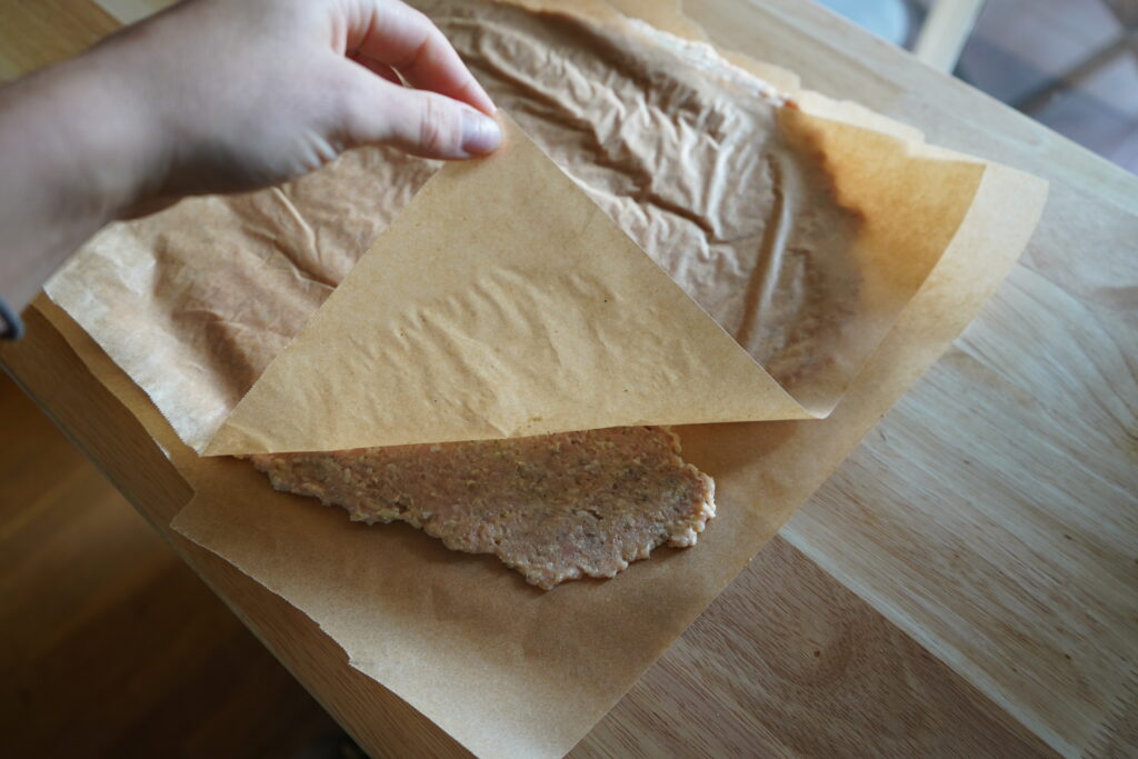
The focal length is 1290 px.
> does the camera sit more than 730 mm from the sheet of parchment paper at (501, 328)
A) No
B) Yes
A)
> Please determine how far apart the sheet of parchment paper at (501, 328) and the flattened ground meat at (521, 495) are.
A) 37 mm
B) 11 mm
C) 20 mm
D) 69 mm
D)
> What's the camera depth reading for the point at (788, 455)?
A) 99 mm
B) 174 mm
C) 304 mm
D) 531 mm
D)
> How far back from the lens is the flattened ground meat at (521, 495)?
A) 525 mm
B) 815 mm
A)
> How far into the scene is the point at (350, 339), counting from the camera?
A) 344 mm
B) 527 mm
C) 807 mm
B)
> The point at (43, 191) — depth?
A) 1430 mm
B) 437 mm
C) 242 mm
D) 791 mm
B)
